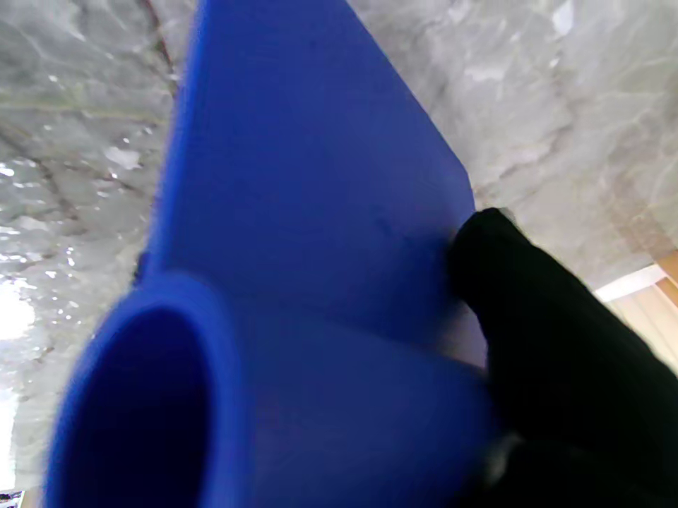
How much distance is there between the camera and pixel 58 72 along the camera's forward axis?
8.8 cm

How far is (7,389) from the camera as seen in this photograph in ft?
0.662

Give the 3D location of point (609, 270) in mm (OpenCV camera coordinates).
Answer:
(196, 12, 267)

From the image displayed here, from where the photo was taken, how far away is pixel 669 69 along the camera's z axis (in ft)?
0.413

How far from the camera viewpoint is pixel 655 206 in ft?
0.669

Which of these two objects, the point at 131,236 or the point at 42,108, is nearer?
the point at 42,108

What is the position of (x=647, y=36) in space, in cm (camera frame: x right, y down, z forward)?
(9.5, -6.7, 11.3)

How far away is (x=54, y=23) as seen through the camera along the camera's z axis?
0.265 feet

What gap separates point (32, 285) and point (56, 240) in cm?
2.9

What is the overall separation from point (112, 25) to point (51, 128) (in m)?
0.033

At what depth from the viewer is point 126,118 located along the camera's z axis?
0.329ft

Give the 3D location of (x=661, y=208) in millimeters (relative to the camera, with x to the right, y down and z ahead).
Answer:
(184, -26, 209)

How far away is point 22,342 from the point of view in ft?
0.561

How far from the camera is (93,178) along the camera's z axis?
4.43 inches

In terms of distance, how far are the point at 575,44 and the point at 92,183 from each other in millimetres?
147

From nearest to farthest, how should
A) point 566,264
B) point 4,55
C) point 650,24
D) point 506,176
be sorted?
point 4,55
point 650,24
point 506,176
point 566,264

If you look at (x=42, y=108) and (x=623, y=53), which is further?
(x=623, y=53)

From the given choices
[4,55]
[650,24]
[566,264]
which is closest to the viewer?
[4,55]

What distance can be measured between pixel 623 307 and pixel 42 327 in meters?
0.363

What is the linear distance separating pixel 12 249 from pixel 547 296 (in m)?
0.153

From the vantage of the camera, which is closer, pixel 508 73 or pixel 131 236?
pixel 508 73

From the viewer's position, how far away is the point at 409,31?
9.7 centimetres
